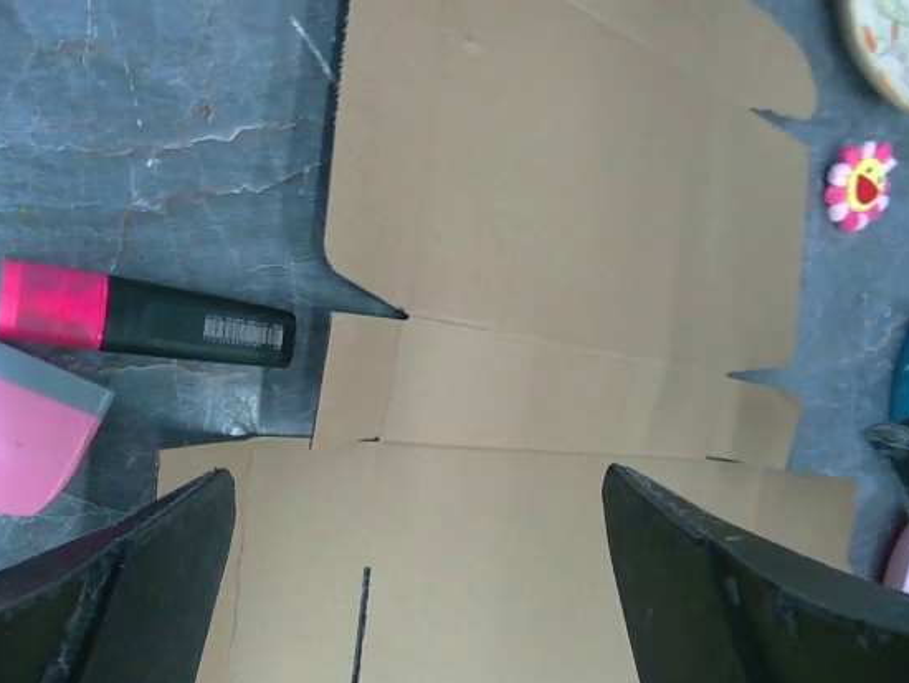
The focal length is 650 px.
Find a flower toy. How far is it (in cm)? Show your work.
Position in the image: (856, 181)
Endpoints: (849, 229), (867, 142)
Apparent size = sqrt((867 - 849)^2 + (229 - 142)^2) = 89 px
Physical size: about 6.5 cm
Distance from the camera = focal length * physical size / apparent size = 650 * 6.5 / 89 = 47.5 cm
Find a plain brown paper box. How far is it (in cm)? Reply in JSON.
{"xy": [559, 182], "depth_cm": 35.1}
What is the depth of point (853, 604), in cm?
7.1
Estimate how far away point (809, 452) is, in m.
0.52
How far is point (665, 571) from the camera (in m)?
0.11
